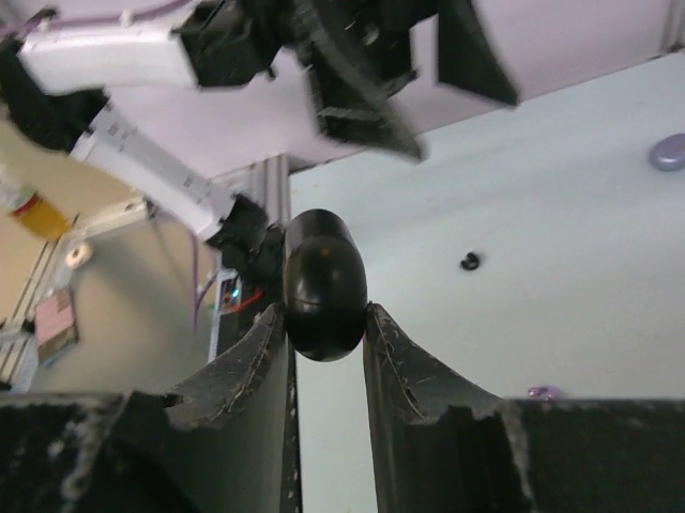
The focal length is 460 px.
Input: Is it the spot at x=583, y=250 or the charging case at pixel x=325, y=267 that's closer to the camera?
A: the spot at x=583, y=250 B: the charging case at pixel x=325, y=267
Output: B
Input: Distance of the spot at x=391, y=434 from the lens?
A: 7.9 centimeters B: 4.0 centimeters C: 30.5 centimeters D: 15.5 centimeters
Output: A
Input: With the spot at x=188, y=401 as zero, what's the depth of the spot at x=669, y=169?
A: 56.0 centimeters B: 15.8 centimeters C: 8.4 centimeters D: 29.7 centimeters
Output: A
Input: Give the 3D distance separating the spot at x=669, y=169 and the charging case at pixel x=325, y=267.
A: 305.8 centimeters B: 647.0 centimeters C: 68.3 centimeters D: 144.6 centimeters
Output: C
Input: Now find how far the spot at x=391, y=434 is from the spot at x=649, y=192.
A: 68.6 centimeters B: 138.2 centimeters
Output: A
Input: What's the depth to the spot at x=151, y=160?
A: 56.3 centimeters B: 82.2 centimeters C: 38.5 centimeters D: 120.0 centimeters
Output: A
